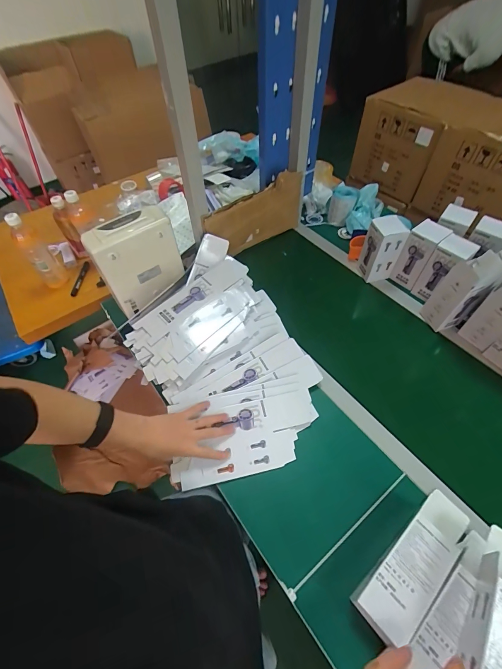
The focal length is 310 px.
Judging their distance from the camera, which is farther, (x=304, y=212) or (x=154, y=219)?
(x=304, y=212)

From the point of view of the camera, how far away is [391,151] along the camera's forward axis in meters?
1.390

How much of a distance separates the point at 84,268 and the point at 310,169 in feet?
2.492

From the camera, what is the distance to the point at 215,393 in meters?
0.662

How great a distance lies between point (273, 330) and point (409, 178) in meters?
1.153

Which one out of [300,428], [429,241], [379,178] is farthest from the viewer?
[379,178]

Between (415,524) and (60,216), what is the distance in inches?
44.29

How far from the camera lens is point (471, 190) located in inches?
48.58

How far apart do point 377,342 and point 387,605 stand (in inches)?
26.66

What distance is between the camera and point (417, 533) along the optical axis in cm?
47.4

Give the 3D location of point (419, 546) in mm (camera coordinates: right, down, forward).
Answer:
(255, 321, 465)

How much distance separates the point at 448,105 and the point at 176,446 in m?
1.537

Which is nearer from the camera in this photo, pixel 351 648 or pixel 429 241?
pixel 351 648

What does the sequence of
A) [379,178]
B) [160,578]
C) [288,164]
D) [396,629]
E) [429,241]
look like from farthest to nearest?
[379,178] → [288,164] → [429,241] → [396,629] → [160,578]

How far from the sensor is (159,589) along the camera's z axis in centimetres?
28.5

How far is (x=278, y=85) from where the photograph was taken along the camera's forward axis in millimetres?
703

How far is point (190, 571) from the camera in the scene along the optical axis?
31.0cm

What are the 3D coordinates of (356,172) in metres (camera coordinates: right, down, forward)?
(0.533, -0.820, 1.553)

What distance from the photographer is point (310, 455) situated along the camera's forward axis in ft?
2.027

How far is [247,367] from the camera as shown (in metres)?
0.689

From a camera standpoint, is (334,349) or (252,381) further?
(334,349)

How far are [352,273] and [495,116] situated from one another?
0.866m

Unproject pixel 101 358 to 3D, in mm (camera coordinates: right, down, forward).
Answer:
(-679, 110, 1394)
